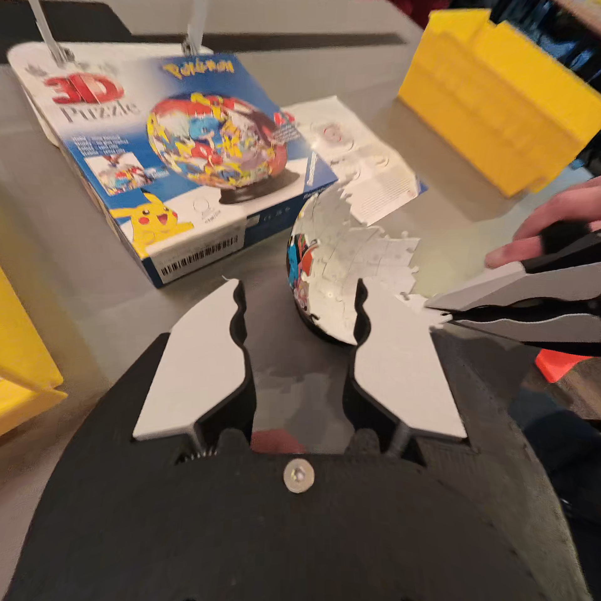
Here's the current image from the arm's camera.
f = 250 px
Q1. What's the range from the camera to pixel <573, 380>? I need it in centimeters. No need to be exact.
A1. 129

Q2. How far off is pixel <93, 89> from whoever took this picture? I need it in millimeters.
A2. 204

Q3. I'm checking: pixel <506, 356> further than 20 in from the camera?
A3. no

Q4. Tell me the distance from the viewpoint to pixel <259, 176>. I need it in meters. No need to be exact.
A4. 0.22

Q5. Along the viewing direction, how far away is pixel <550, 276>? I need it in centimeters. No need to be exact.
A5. 15

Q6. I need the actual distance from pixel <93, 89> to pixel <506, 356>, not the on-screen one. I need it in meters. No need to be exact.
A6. 0.46

